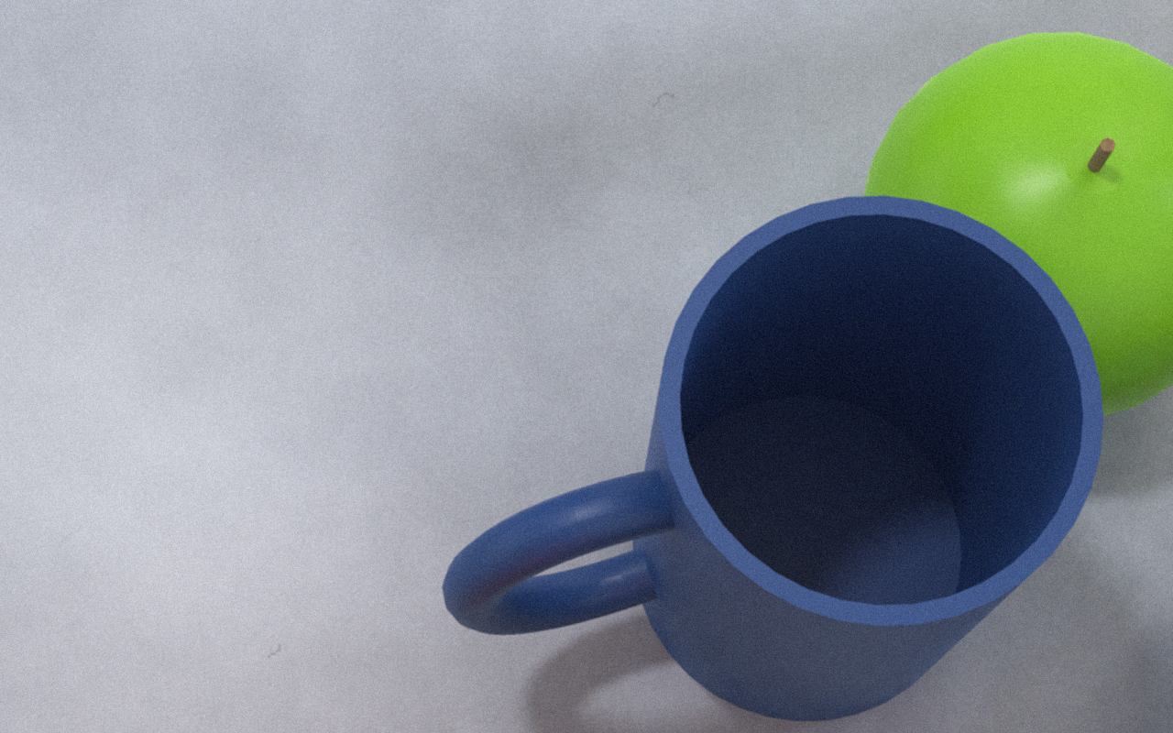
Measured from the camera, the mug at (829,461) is 46.2 centimetres away.
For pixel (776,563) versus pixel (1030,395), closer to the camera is pixel (1030,395).
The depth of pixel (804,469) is 46.1 centimetres.
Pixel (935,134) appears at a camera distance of 42.4 centimetres.
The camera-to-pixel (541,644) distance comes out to 45.5 centimetres.
